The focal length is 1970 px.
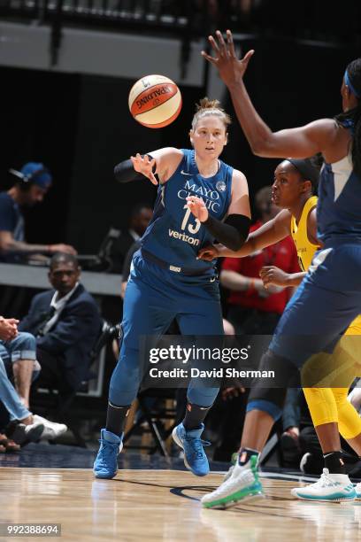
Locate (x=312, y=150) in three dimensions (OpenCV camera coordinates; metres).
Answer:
(0.52, -0.47, 7.76)

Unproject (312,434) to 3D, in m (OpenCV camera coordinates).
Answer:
(0.90, 1.12, 13.45)

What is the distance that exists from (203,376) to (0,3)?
12176 millimetres

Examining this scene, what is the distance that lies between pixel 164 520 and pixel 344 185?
154 cm

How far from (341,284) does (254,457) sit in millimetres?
790

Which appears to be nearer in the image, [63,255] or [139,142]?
[63,255]

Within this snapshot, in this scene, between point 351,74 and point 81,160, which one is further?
point 81,160

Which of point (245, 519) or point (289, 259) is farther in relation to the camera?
point (289, 259)

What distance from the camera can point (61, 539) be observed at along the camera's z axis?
6.66 m

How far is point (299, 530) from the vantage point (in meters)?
7.70

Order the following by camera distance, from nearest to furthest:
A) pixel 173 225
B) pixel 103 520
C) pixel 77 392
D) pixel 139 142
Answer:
pixel 103 520, pixel 173 225, pixel 77 392, pixel 139 142

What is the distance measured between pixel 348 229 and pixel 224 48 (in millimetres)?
910

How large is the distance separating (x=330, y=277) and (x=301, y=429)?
246 inches

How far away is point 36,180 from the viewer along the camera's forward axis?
19.6 metres

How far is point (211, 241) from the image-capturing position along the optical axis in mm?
10523

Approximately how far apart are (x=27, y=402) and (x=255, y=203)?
6.56m

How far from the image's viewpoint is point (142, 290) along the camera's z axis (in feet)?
34.2

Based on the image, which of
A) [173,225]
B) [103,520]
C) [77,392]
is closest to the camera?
[103,520]

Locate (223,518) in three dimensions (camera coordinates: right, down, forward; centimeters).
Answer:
(17, 100, 798)

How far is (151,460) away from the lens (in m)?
13.3

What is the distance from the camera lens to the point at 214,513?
27.1 feet

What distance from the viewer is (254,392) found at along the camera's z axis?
27.1 feet

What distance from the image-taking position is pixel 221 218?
10469 millimetres
